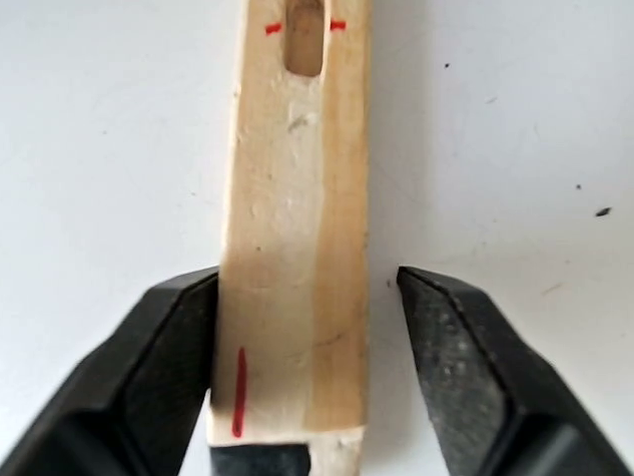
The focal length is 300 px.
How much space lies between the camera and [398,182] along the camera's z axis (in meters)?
0.108

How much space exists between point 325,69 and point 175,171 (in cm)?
6.1

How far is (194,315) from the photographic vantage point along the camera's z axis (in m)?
0.072

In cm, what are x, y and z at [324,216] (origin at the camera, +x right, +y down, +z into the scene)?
(0.2, -0.6, 8.3)

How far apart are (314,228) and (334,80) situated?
4.3 centimetres

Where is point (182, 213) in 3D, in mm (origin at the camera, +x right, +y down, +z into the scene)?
(-47, -8, 107)

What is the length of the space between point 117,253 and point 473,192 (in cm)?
12.5

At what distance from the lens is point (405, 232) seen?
4.12 inches

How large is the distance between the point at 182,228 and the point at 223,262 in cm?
3.4

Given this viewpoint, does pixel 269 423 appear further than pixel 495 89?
No

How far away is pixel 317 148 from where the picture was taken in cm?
8.7

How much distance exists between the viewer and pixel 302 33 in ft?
0.308

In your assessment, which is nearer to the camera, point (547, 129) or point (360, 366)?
point (360, 366)

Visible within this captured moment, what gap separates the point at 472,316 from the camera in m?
0.063

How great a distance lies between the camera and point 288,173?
85 mm

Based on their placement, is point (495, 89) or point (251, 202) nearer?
point (251, 202)

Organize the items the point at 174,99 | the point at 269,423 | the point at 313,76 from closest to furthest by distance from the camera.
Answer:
the point at 269,423 < the point at 313,76 < the point at 174,99

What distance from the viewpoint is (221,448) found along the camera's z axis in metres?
0.071

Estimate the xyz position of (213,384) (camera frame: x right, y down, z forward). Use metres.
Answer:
(-0.026, 0.037, 0.074)

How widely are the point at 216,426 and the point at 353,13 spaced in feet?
0.397

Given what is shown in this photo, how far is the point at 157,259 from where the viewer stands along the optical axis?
104 mm

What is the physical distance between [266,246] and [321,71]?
0.173 feet

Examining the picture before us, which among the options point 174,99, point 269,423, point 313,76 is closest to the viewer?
point 269,423
